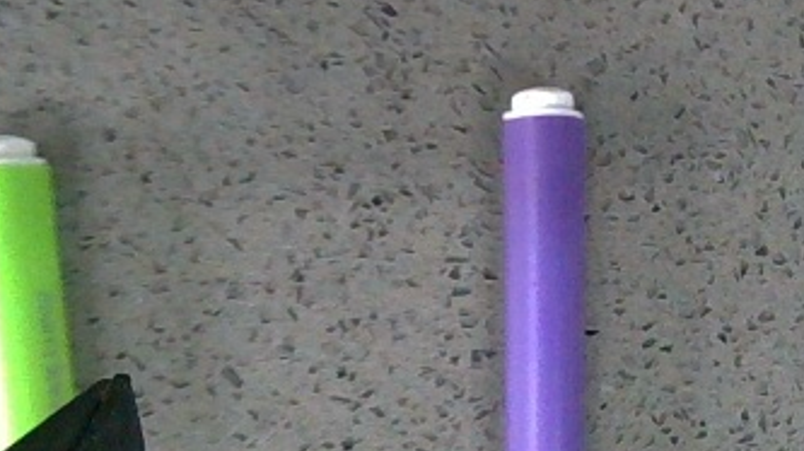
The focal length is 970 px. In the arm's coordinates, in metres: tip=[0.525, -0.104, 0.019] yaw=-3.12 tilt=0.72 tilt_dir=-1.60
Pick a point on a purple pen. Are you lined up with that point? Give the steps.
Purple pen: pixel (549, 394)
Spot straight below the gripper: (445, 411)
Gap right in the picture: about 0.018 m
Gap up in the picture: about 0.004 m
Picture right, in the arm's axes = (cos(yaw), sin(yaw)) = (cos(-3.12), sin(-3.12)) = (-1.000, -0.022)
Picture up, in the arm's axes = (-sin(yaw), cos(yaw)) = (0.022, -1.000)
Move = gap right * picture right + gap up * picture up = 0.018 * (-1.000, -0.022) + 0.004 * (0.022, -1.000) = (-0.018, -0.004) m
Goal = tip + move = (0.525, -0.104) + (-0.018, -0.004) = (0.507, -0.108) m
Length of the move = sqrt((-0.018)^2 + (-0.004)^2) = 0.018 m
Lined up (within 0.02 m)? 0.018 < 0.02, so yes
